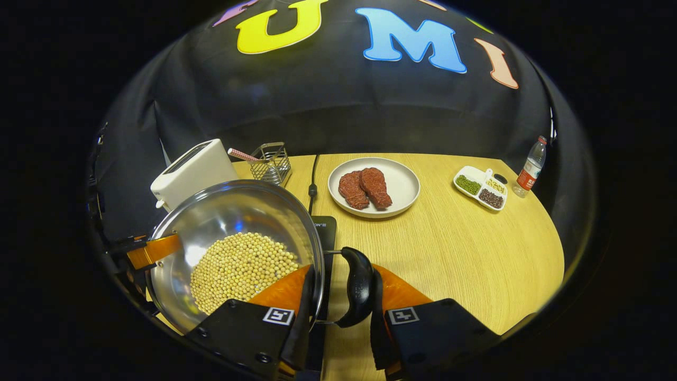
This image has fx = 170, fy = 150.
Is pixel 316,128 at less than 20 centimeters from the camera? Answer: No.
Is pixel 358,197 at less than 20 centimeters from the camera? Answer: No.
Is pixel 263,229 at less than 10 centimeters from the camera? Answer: No.
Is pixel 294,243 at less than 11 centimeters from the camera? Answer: No.
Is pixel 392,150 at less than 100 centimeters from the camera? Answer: Yes.
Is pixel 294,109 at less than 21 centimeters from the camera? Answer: No.
